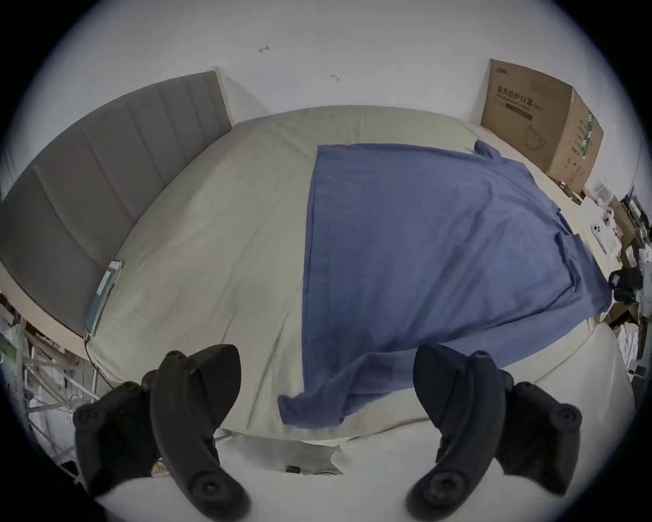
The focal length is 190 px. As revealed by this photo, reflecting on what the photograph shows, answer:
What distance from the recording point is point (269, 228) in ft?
0.839

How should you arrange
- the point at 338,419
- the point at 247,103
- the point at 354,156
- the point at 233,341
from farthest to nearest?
the point at 247,103, the point at 354,156, the point at 233,341, the point at 338,419

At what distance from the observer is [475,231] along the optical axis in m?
0.223

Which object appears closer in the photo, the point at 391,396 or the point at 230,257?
the point at 391,396

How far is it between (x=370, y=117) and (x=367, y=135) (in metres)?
0.252

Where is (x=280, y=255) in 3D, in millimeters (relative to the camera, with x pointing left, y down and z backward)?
(54, -8, -226)

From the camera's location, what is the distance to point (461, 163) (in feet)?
1.149

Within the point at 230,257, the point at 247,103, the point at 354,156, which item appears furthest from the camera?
the point at 247,103

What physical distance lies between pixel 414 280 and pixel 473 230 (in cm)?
13.9

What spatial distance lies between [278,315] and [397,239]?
6.38 inches

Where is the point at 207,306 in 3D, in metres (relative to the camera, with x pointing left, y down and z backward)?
(0.137, 0.051, -0.193)

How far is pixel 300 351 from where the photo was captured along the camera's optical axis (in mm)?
160

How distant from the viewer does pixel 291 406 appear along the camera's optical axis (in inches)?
5.06

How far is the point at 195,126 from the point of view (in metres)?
0.512

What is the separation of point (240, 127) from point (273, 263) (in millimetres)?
893

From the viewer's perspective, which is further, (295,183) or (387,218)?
(295,183)

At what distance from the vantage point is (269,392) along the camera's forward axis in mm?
138

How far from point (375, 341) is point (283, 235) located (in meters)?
0.169

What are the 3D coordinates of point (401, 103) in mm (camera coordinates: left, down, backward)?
(-406, -856, -761)

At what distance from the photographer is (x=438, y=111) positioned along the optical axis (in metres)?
0.759

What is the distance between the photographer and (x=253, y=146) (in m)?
0.477

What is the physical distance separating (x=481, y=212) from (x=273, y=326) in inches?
13.69

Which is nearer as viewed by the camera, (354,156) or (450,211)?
(450,211)
